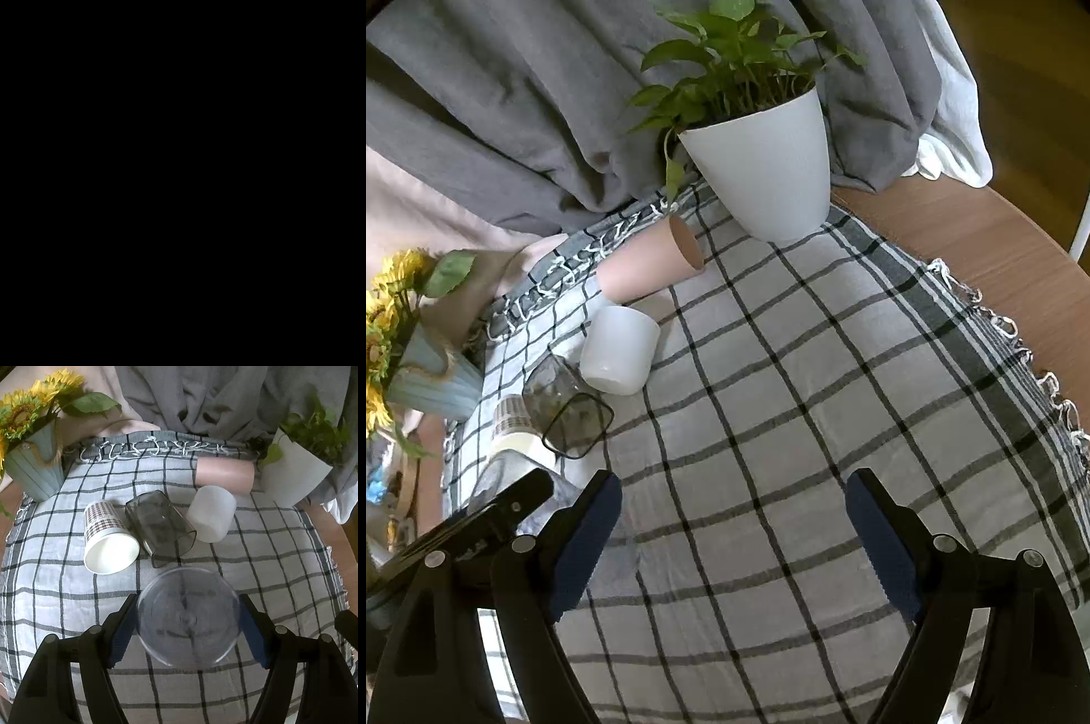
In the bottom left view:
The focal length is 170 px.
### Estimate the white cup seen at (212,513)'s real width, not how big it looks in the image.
62 mm

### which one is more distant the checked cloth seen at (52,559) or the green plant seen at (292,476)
the green plant

